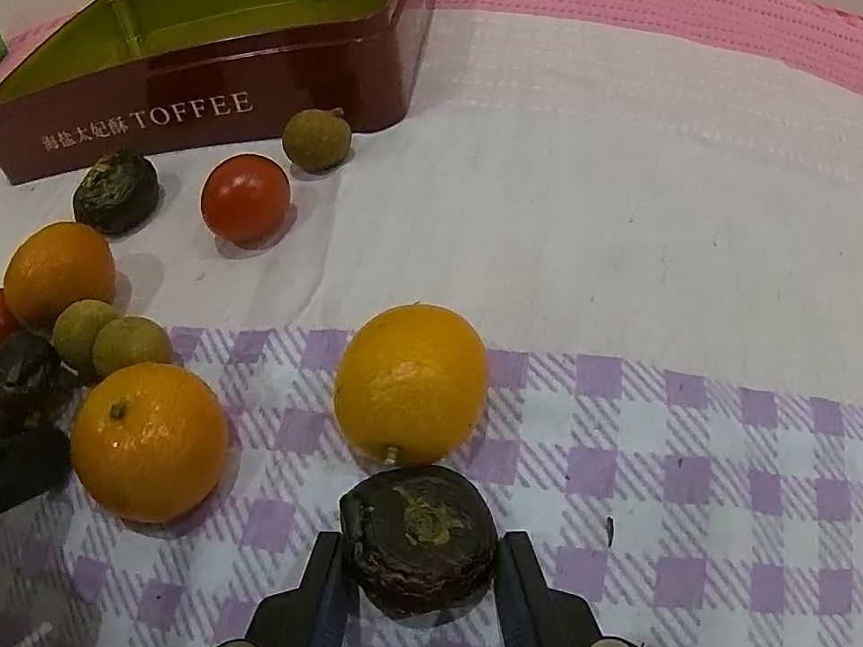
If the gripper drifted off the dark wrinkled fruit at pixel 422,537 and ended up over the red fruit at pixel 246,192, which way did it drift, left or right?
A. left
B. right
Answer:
A
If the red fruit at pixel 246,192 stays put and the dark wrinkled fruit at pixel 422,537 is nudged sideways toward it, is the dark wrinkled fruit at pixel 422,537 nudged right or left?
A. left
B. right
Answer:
A
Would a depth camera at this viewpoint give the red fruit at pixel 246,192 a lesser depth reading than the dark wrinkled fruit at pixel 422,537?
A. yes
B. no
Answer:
B
